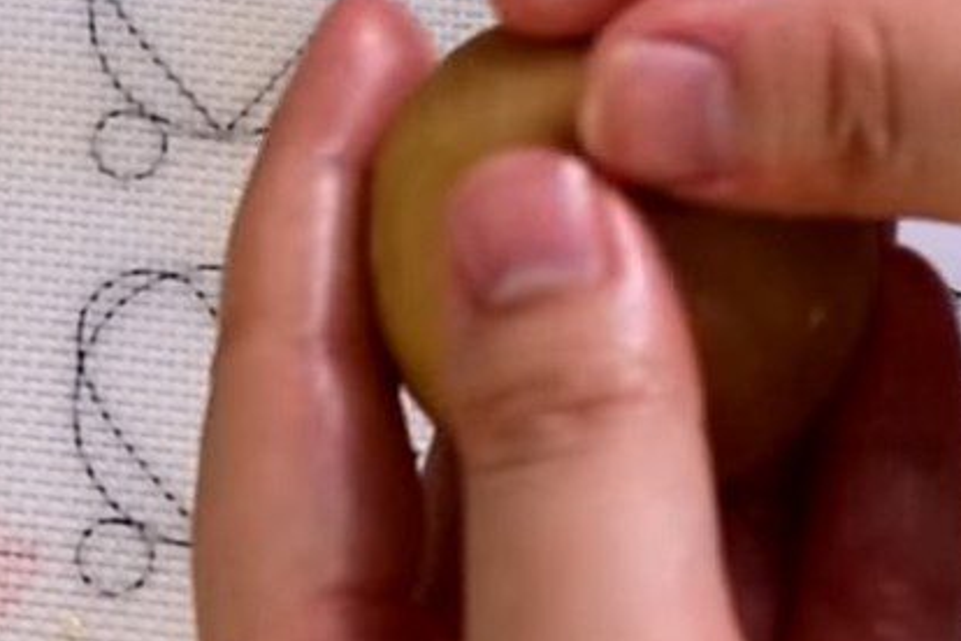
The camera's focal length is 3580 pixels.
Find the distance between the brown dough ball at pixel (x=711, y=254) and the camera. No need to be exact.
32 cm

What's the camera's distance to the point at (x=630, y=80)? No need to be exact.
31 cm

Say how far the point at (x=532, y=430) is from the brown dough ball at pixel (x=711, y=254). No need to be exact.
4 cm

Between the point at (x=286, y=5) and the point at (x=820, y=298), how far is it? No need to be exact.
12 cm

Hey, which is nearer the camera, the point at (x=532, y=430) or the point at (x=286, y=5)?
The point at (x=532, y=430)

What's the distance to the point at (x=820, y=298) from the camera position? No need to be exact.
33 cm

